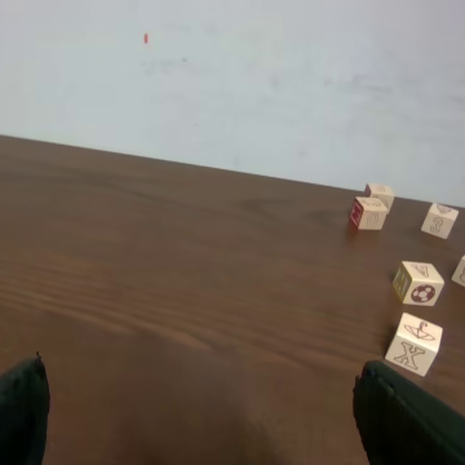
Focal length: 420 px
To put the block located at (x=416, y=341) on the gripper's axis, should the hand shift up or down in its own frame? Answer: down
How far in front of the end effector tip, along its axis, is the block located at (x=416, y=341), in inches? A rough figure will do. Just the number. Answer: 7
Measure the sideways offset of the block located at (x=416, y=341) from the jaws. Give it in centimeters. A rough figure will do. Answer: 16 right
